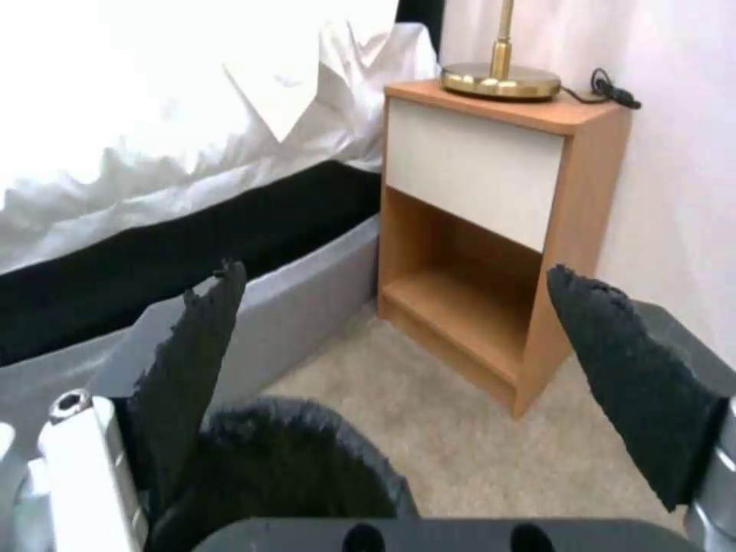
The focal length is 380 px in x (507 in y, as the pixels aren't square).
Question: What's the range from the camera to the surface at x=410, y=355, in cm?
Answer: 86.1 centimetres

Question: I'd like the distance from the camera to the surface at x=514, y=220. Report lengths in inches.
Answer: 25.0 inches

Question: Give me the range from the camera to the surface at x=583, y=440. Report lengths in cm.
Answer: 71.0 centimetres

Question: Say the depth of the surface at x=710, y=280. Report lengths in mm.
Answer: 724 millimetres

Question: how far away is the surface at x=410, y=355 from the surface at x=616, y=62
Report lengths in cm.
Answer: 63.2 centimetres

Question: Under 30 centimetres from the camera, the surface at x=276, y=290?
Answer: no

